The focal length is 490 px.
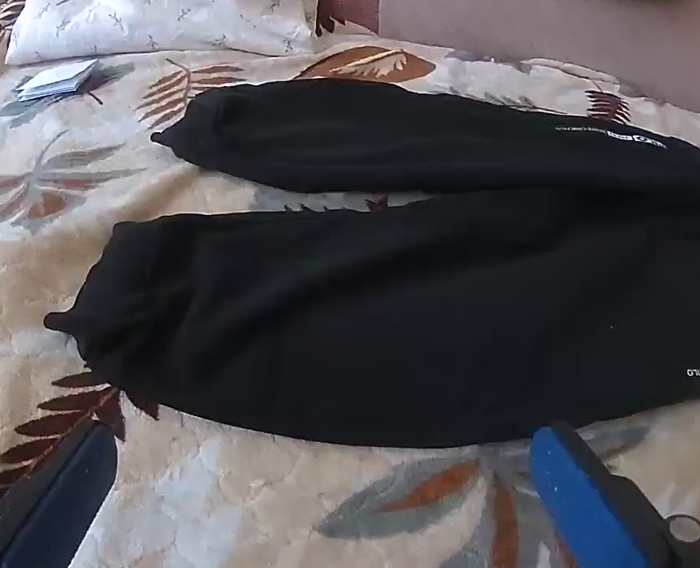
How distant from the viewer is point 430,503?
19.7 cm

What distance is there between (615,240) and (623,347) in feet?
0.316

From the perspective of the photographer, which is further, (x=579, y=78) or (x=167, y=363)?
(x=579, y=78)

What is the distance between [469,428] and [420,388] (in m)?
0.031

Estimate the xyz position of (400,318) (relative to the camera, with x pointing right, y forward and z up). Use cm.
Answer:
(2.7, 25.7, -1.8)

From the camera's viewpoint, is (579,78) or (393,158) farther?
(579,78)

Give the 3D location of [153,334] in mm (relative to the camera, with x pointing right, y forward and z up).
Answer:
(-97, 229, -25)

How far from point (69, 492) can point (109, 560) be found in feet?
0.394

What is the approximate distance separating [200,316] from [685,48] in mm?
705

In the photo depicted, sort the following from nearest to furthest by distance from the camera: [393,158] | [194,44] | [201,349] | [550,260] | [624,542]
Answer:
[624,542], [201,349], [550,260], [393,158], [194,44]

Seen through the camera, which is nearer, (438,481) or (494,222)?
(438,481)

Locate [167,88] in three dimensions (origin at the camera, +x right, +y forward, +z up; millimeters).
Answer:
(-178, 434, 194)

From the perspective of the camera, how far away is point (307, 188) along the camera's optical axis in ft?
1.104

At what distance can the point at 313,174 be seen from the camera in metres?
0.335

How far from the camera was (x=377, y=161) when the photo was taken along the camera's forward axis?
1.119 feet

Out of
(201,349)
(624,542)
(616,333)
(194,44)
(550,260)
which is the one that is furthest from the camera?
(194,44)

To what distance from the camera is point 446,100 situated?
41.6cm

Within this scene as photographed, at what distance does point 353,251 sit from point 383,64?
1.058 feet

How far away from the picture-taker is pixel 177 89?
16.99 inches

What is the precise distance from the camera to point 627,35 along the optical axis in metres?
0.523

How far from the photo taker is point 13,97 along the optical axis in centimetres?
42.0

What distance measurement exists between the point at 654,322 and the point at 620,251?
2.52 inches

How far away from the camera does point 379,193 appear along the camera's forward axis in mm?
341
